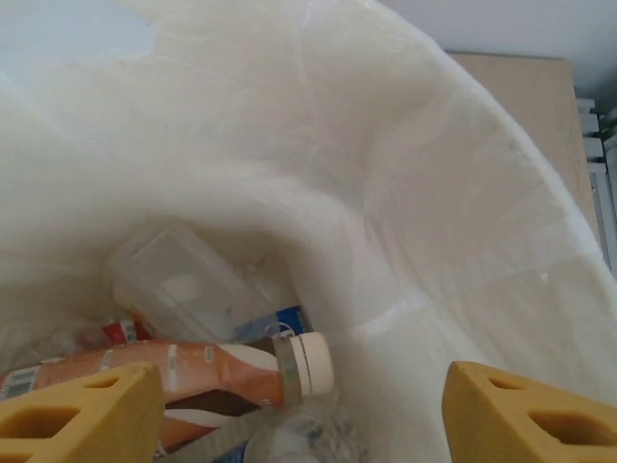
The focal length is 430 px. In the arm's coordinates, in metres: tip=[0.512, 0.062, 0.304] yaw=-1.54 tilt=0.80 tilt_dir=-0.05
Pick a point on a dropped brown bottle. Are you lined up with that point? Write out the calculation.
Dropped brown bottle: pixel (172, 374)
Spot straight below the gripper: (290, 378)
Gap right in the picture ≈ -0.045 m
Gap up in the picture ≈ 0.001 m
Picture right, in the arm's axes = (cos(yaw), sin(yaw)) = (cos(-1.54), sin(-1.54)) = (0.031, -1.000)
Picture up, in the arm's axes = (-sin(yaw), cos(yaw)) = (1.000, 0.031)
Move = gap right × picture right + gap up × picture up = -0.045 × (0.031, -1.000) + 0.001 × (1.000, 0.031) = (0.000, 0.045) m
Target = tip + move = (0.512, 0.062) + (0.000, 0.045) = (0.512, 0.107) m
Length of the move = √(0.000² + 0.045²) = 0.045 m
Lined up (within 0.02 m)? 0.045 ≥ 0.02, so no
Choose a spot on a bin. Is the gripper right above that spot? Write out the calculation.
Bin: pixel (447, 185)
Spot straight below the gripper: (290, 378)
Gap right in the picture ≈ 0.043 m
Gap up in the picture ≈ 0.054 m
Picture right, in the arm's axes = (cos(yaw), sin(yaw)) = (cos(-1.54), sin(-1.54)) = (0.031, -1.000)
Picture up, in the arm's axes = (-sin(yaw), cos(yaw)) = (1.000, 0.031)
Move = gap right × picture right + gap up × picture up = 0.043 × (0.031, -1.000) + 0.054 × (1.000, 0.031) = (0.055, -0.041) m
Target = tip + move = (0.512, 0.062) + (0.055, -0.041) = (0.567, 0.021) m
Length of the move = √(0.055² + (-0.041)²) = 0.069 m
Lined up (within 0.02 m)? 0.069 ≥ 0.02, so no
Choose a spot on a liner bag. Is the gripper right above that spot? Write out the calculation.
Liner bag: pixel (282, 108)
Spot straight below the gripper: (290, 378)
Gap right in the picture ≈ -0.005 m
Gap up in the picture ≈ 0.098 m
Picture right, in the arm's axes = (cos(yaw), sin(yaw)) = (cos(-1.54), sin(-1.54)) = (0.031, -1.000)
Picture up, in the arm's axes = (-sin(yaw), cos(yaw)) = (1.000, 0.031)
Move = gap right × picture right + gap up × picture up = -0.005 × (0.031, -1.000) + 0.098 × (1.000, 0.031) = (0.098, 0.008) m
Target = tip + move = (0.512, 0.062) + (0.098, 0.008) = (0.610, 0.070) m
Length of the move = √(0.098² + 0.008²) = 0.098 m
Lined up (within 0.02 m)? 0.098 ≥ 0.02, so no
